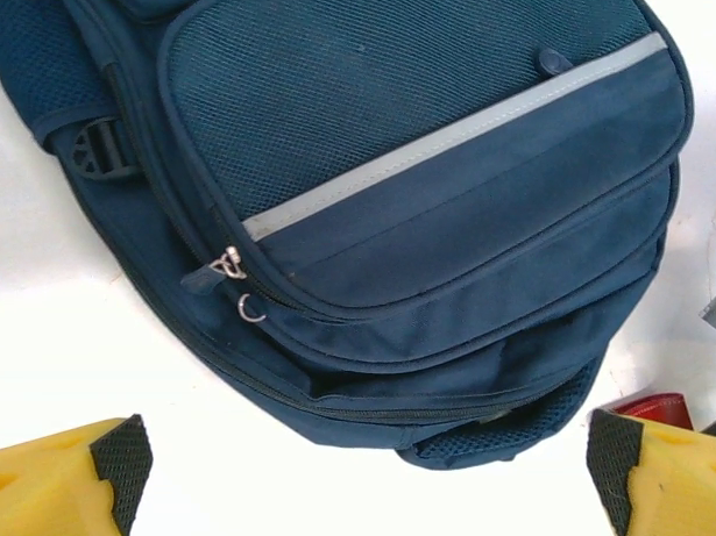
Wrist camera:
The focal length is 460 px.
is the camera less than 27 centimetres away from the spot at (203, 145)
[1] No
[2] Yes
2
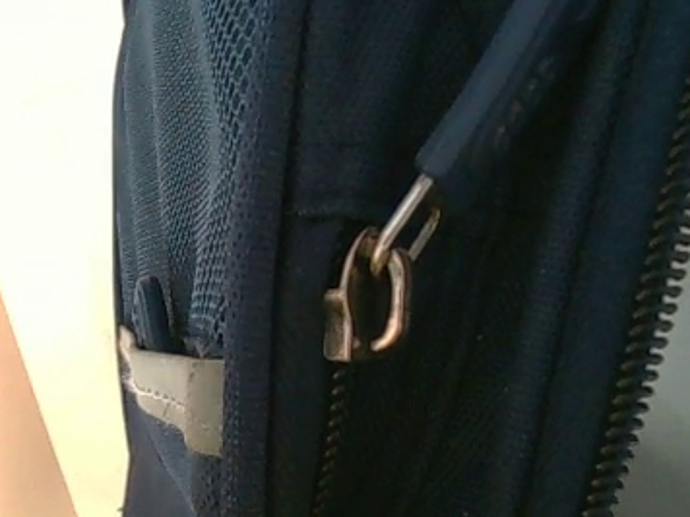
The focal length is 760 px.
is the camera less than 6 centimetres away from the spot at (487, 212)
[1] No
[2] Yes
1
